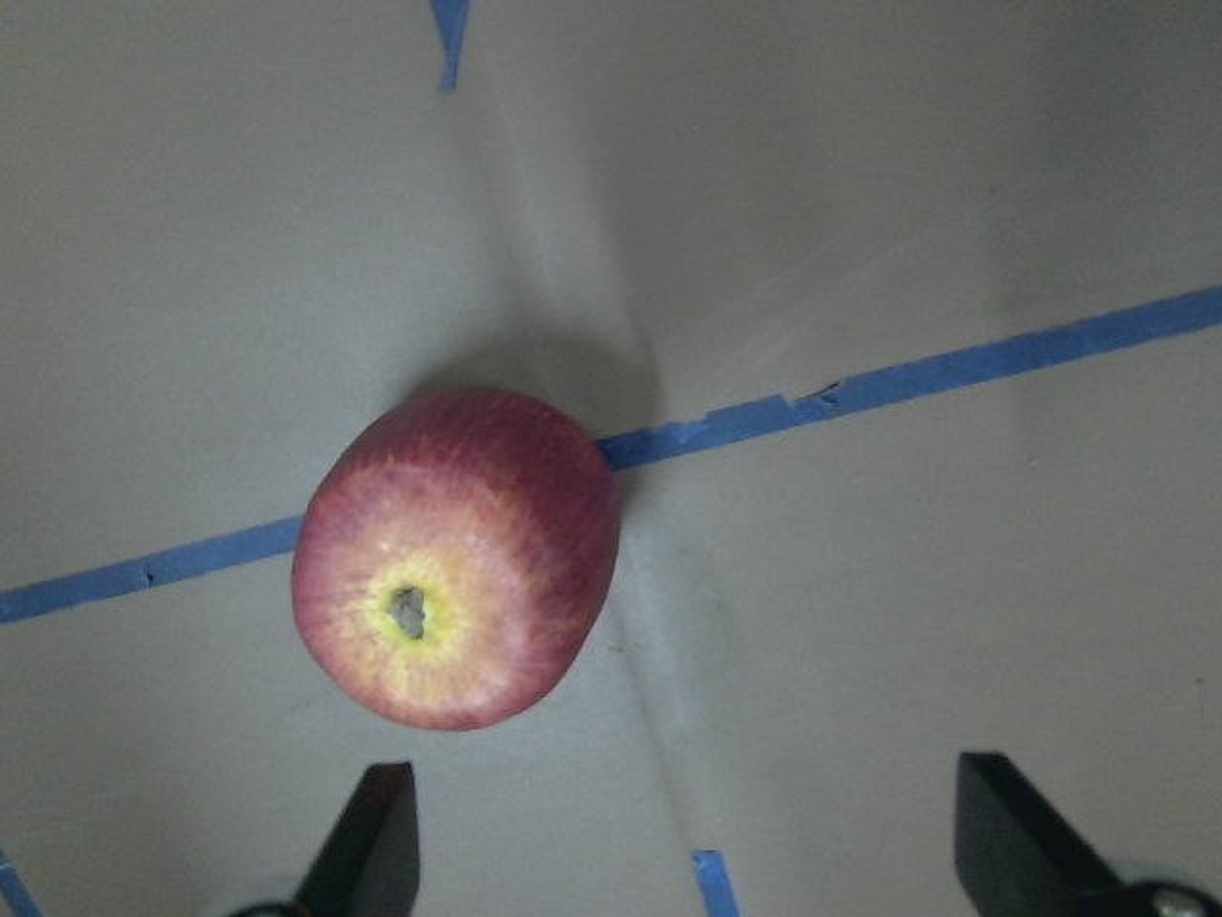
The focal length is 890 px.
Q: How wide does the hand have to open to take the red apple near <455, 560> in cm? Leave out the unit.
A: 7.0
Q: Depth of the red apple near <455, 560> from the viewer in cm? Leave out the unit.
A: 19.6
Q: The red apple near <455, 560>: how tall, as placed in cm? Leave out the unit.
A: 5.8
